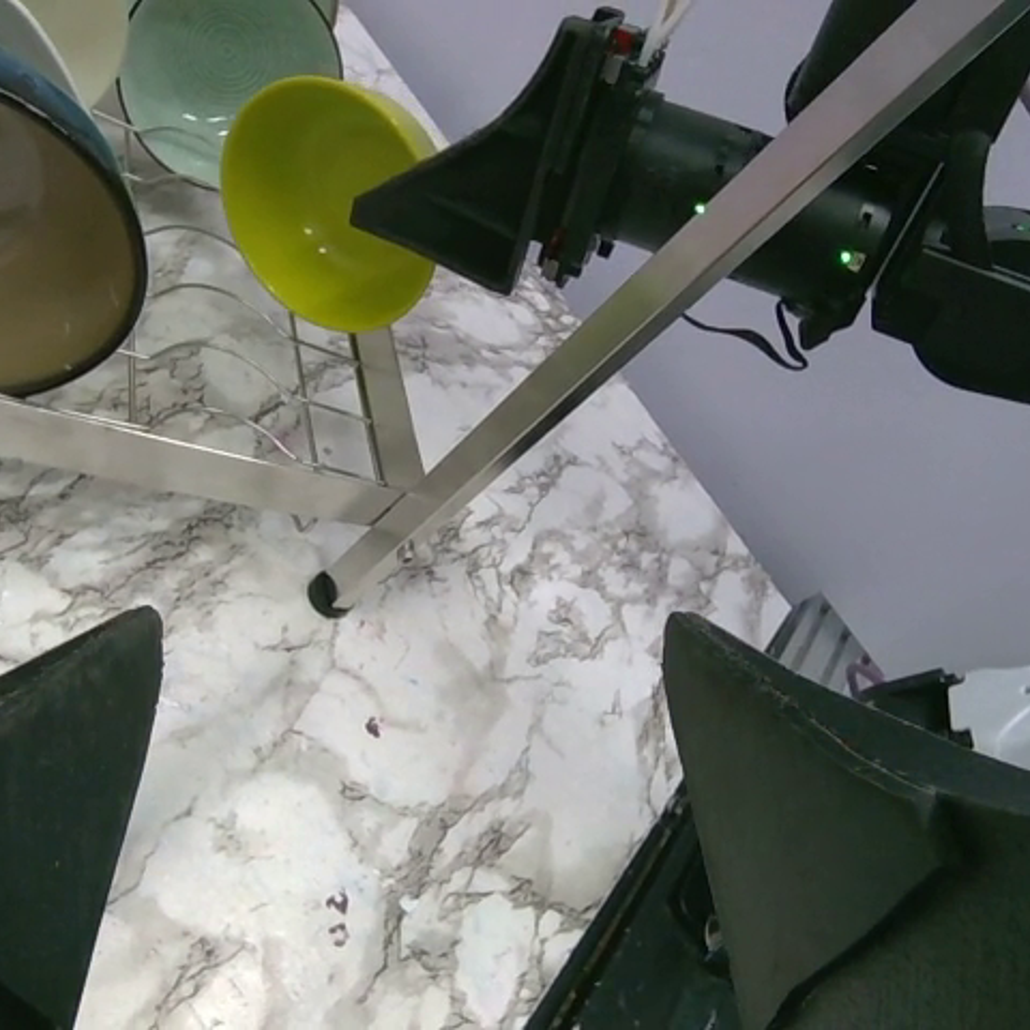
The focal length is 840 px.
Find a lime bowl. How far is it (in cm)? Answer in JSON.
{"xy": [318, 198], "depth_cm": 39.7}
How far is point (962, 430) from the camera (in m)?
0.641
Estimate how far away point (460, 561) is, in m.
0.484
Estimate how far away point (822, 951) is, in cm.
8.7
